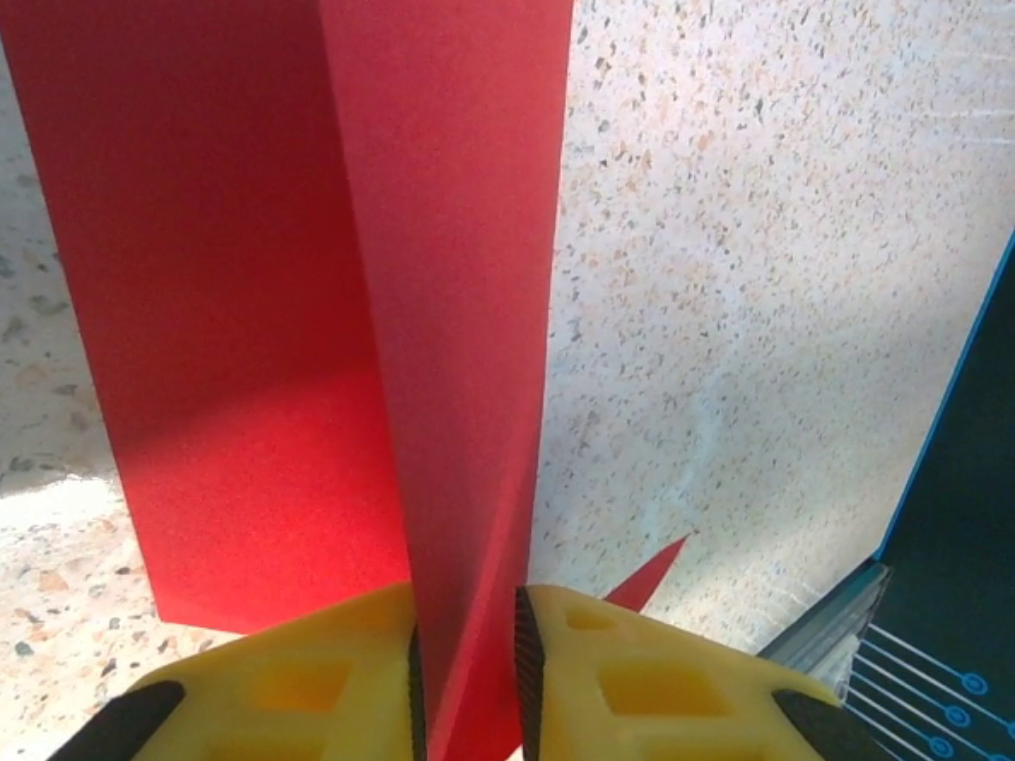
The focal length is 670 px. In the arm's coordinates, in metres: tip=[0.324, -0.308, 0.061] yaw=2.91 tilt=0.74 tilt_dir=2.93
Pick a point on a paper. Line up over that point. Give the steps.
Paper: at (264, 303)
Going straight down, the gripper lands at: (319, 479)
Gap right in the image ≈ -0.005 m
Gap up in the image ≈ 0.036 m
Image right, in the arm's axes = (cos(yaw), sin(yaw)) = (cos(2.91), sin(2.91)) = (-0.973, 0.230)
Image up, in the arm's axes = (-sin(yaw), cos(yaw)) = (-0.230, -0.973)
Move = gap right * image right + gap up * image up = -0.005 * (-0.973, 0.230) + 0.036 * (-0.230, -0.973) = (-0.003, -0.036) m
Target = tip + move = (0.324, -0.308) + (-0.003, -0.036) = (0.321, -0.344) m
Length of the move = sqrt((-0.003)^2 + (-0.036)^2) = 0.036 m
Lined up to begin with (within 0.02 m)? 0.036 >= 0.02, so no
